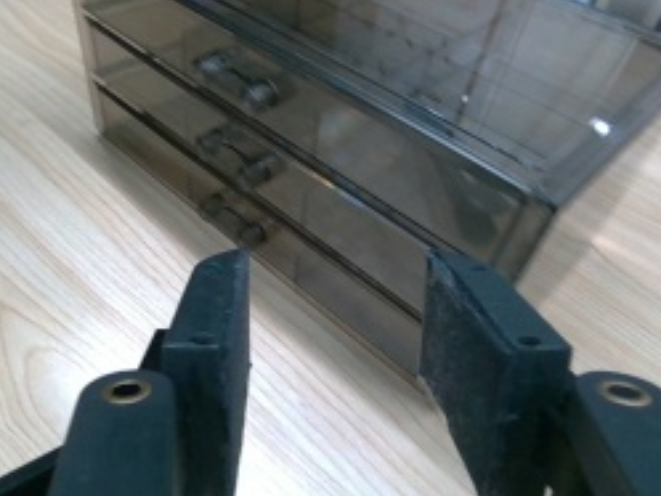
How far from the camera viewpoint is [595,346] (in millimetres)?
252

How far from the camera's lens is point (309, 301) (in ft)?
0.81

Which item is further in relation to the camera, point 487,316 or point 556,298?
point 556,298

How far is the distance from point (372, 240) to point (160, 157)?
131 millimetres

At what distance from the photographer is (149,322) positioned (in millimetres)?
233

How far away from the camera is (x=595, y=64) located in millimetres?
219

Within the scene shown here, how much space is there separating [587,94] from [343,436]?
0.476 ft

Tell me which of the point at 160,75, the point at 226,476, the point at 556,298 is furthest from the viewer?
the point at 556,298

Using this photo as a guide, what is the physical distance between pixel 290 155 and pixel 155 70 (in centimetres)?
8.2

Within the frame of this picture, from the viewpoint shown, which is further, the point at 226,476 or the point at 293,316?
the point at 293,316

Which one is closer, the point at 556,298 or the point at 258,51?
the point at 258,51

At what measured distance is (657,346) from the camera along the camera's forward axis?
0.26m

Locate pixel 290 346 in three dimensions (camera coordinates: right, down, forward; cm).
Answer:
(-1.7, 4.0, 23.4)

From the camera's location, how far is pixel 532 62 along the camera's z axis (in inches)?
8.64

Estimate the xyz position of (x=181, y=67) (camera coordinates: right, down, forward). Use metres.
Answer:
(-0.060, -0.073, 0.230)

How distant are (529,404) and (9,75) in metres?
0.37

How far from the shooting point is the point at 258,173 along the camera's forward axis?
8.94 inches

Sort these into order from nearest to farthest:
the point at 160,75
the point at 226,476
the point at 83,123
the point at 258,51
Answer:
the point at 226,476
the point at 258,51
the point at 160,75
the point at 83,123

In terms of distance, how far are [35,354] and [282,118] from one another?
13.2cm

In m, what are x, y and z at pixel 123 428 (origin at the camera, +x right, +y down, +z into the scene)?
(-0.022, 0.020, 0.061)

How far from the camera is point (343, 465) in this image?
202 mm

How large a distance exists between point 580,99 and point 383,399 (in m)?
0.13

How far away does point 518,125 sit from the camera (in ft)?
0.58
